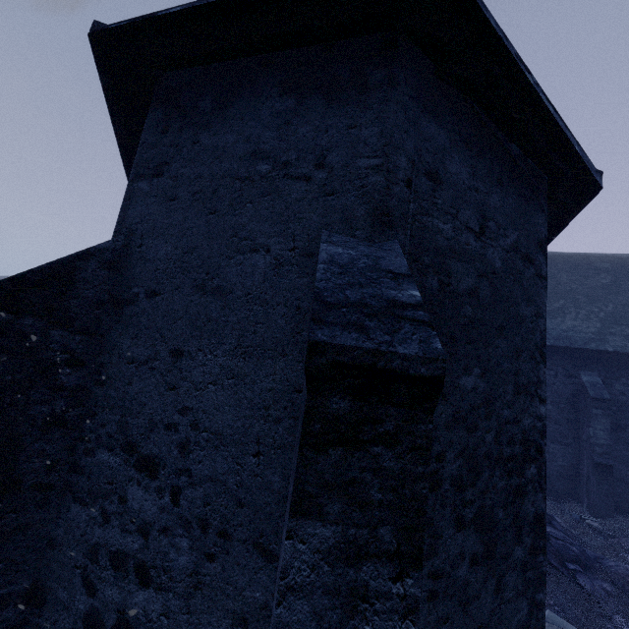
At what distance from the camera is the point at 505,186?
4.05 meters

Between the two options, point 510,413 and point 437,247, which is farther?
point 510,413

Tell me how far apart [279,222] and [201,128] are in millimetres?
1666

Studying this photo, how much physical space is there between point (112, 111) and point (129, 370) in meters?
3.92

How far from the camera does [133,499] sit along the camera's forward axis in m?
2.76

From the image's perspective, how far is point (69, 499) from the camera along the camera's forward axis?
2.94 meters

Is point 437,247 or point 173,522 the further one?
point 437,247

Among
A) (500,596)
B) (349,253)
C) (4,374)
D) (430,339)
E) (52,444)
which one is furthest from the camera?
(500,596)

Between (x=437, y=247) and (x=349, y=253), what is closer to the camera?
(x=349, y=253)

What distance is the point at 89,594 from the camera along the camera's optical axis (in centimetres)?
267

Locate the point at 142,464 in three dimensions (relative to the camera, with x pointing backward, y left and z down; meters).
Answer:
(-2.81, 1.54, 1.34)

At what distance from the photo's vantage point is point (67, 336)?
9.98 ft

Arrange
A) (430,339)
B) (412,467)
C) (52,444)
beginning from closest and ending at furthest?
1. (412,467)
2. (430,339)
3. (52,444)

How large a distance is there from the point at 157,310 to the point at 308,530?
2536 mm

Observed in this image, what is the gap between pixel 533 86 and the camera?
3.22 meters

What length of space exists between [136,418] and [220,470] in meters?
1.01

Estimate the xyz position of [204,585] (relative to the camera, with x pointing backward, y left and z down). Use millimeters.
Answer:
(-2428, 846, 2090)

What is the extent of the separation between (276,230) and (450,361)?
83.7 inches

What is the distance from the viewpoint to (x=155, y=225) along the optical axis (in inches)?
135

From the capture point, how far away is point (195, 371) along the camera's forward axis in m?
2.88

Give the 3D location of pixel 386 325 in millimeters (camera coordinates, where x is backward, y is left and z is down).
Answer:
(-1707, -392, 61)

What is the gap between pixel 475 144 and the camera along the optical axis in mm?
3723

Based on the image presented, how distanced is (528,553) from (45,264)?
5.92 metres
